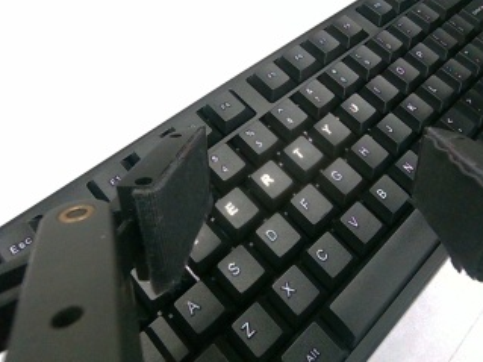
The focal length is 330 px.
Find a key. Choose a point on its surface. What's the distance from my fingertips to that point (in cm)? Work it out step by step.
Where the fingertips would meet: pixel (305, 166), depth ~ 10.8 cm
Key: pixel (353, 312), depth ~ 11.9 cm
Ahead = object depth - fingertip depth = 11.9 - 10.8 = 1.1 cm
Right of the fingertips ~ 1.8 cm
Down from the fingertips ~ 5.3 cm
Straight-line distance = sqrt(ahead**2 + right**2 + down**2) = sqrt(1.1**2 + 1.8**2 + 5.3**2) = 5.7 cm
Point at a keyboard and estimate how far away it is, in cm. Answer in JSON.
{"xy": [470, 79], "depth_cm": 17.5}
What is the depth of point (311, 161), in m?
0.142
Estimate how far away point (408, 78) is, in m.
0.169
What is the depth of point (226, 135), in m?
0.149
